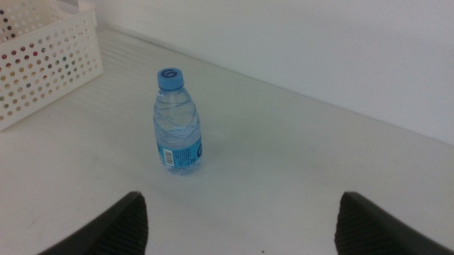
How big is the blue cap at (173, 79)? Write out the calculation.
Real size ≈ 3.1 cm
Endpoints: (157, 79), (183, 79)
Size in the image = 183 - 157 = 26 px
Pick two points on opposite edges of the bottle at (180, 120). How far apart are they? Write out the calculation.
Real size ≈ 6.0 cm
Endpoints: (154, 123), (198, 119)
Size in the image = √((198 - 154)² + (123 - 119)²) = 44 px
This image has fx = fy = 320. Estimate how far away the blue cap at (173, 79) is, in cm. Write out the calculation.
Distance = focal length × real size / size in the image = 320 × 3.1 / 26 = 38.2 cm
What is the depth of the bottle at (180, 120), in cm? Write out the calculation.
Distance = focal length × real size / size in the image = 320 × 6.0 / 44 = 43.6 cm
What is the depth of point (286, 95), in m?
0.64
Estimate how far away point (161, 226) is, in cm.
42.7
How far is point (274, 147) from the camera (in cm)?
53.3
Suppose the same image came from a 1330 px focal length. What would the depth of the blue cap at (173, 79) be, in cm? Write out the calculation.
Distance = focal length × real size / size in the image = 1330 × 3.1 / 26 = 158.6 cm
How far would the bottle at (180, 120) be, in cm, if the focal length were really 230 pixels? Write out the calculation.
Distance = focal length × real size / size in the image = 230 × 6.0 / 44 = 31.4 cm
